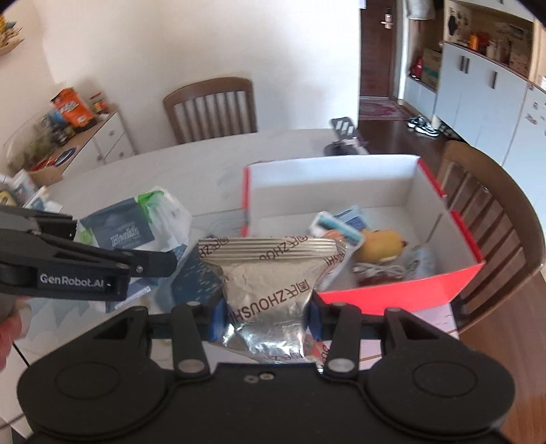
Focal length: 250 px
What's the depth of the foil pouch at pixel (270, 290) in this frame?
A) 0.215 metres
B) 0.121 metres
B)

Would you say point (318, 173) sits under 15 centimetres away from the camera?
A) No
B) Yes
A)

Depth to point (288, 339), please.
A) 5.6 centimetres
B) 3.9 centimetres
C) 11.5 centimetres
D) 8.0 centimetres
C)

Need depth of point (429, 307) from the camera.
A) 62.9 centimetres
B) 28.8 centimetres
B)

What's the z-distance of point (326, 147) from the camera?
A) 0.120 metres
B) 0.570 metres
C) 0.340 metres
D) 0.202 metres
B)

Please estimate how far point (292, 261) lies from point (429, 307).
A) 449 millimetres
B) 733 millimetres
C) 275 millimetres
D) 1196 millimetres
C)

